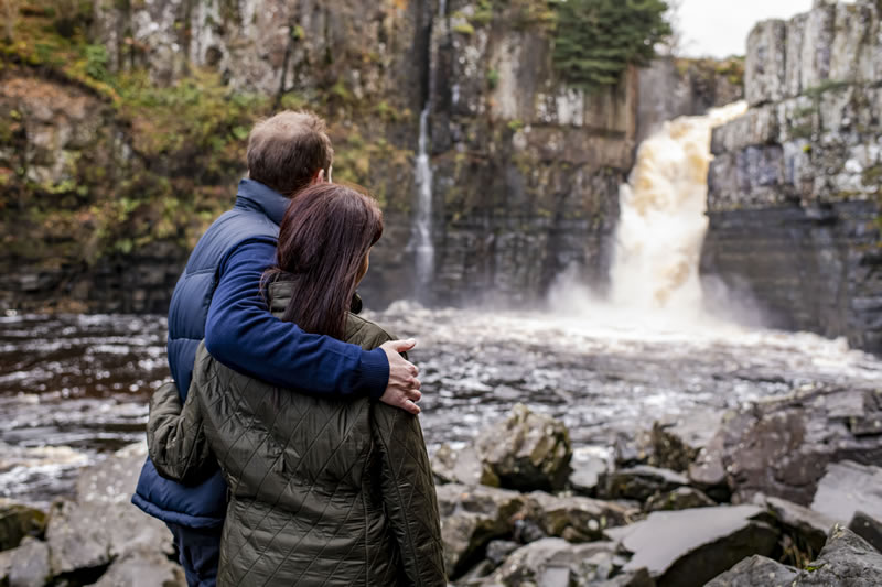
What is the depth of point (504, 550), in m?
4.816
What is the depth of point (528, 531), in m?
5.125
